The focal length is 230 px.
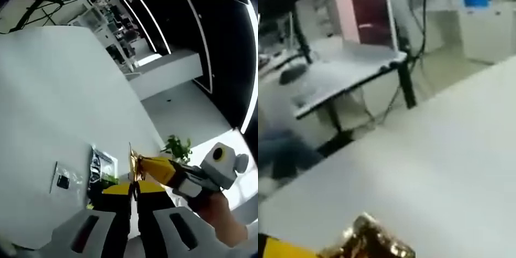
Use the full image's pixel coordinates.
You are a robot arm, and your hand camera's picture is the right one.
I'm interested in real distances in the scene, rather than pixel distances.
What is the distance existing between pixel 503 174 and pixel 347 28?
1.933 feet

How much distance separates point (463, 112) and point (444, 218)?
0.278 metres

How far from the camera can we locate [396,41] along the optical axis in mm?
469

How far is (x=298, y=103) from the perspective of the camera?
46.5cm

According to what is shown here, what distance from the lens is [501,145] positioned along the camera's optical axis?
36.7cm

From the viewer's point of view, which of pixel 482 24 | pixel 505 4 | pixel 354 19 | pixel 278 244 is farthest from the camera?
pixel 482 24

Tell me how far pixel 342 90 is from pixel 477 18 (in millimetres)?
2501

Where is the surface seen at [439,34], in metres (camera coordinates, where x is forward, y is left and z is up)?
(3.254, -0.744, 1.436)

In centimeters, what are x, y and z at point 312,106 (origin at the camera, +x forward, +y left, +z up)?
(43.5, 14.4, 4.6)

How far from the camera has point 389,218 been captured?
30.9cm

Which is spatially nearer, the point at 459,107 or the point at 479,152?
the point at 479,152

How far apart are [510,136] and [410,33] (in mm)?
3641

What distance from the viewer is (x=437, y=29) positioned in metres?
3.226

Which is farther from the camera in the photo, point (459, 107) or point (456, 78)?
point (456, 78)

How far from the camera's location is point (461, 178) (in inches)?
13.13

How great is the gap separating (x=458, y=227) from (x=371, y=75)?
33.5 cm

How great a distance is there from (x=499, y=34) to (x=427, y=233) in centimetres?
255.8

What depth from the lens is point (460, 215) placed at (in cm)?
27.8

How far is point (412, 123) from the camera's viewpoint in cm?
50.8

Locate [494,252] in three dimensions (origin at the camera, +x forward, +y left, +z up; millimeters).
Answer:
(219, -121, -138)

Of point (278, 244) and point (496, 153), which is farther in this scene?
point (496, 153)

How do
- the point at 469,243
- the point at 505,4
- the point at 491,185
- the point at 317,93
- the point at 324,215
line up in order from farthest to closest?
the point at 505,4 → the point at 317,93 → the point at 324,215 → the point at 491,185 → the point at 469,243

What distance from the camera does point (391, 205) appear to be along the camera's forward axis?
1.078ft
